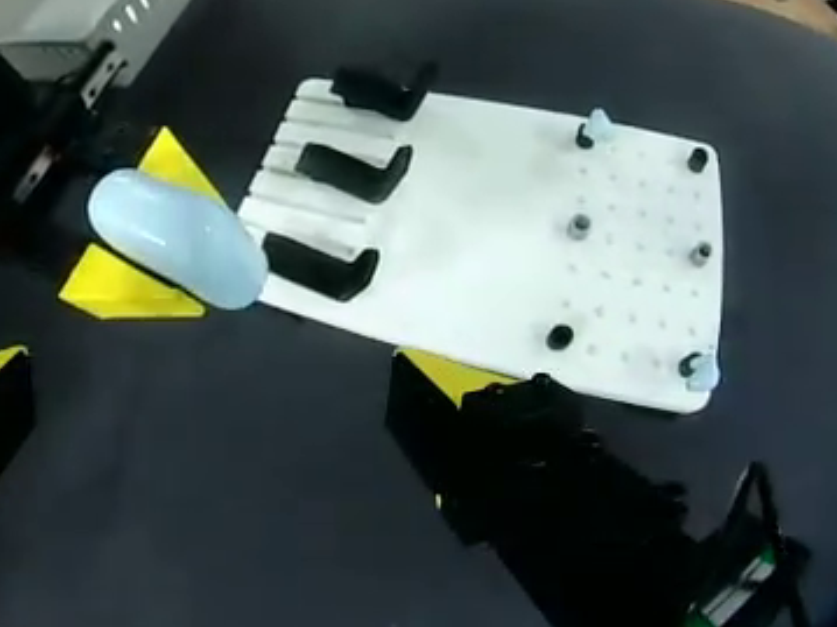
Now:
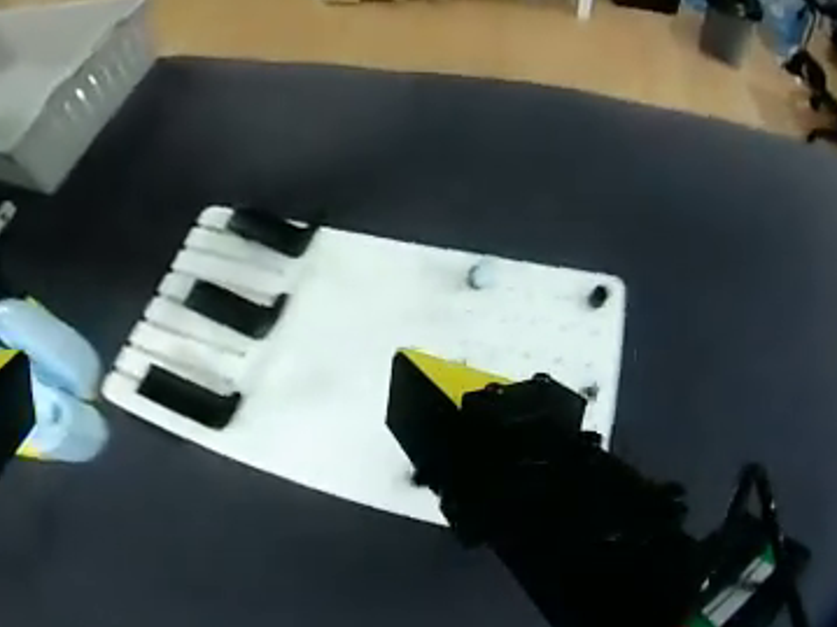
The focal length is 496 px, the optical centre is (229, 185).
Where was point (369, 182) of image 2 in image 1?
[467, 52]
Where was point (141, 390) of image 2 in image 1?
[258, 262]
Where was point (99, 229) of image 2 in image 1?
[187, 111]
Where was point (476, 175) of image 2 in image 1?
[570, 47]
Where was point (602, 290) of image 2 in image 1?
[702, 152]
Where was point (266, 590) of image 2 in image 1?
[402, 477]
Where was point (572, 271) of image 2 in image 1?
[669, 137]
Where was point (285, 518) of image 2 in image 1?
hidden
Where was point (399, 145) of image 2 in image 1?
[491, 18]
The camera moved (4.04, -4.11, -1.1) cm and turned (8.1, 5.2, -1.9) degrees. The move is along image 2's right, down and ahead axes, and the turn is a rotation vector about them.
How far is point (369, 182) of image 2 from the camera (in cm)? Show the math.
Match in image 1: (467, 52)
Lens distortion: too large to triangulate
Depth: about 34.6 cm
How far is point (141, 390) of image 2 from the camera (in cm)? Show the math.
Match in image 1: (258, 262)
Lens distortion: too large to triangulate
Depth: about 25.8 cm
